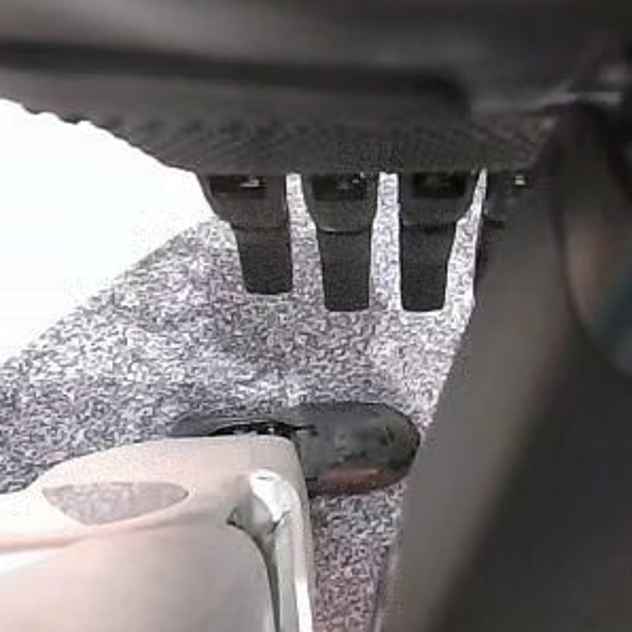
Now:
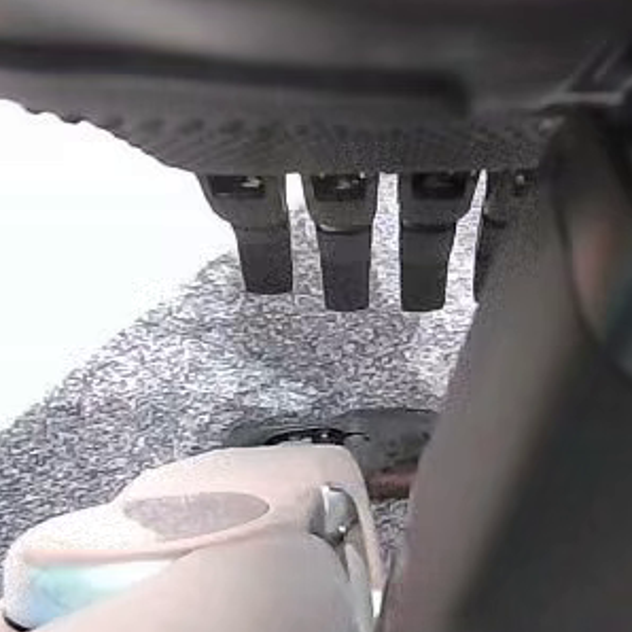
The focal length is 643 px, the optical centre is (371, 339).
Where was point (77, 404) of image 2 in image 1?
[12, 394]
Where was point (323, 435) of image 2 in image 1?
[270, 429]
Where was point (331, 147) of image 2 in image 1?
on the gripper
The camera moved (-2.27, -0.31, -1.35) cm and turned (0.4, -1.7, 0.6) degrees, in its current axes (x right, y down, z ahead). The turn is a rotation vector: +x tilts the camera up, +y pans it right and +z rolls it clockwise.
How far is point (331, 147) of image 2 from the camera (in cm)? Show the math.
Match in image 1: it moves with the camera, so can't triangulate
Estimated depth ≈ 7.6 cm
